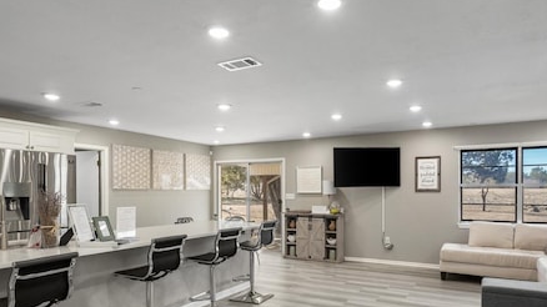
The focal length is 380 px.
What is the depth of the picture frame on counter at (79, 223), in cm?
338.1
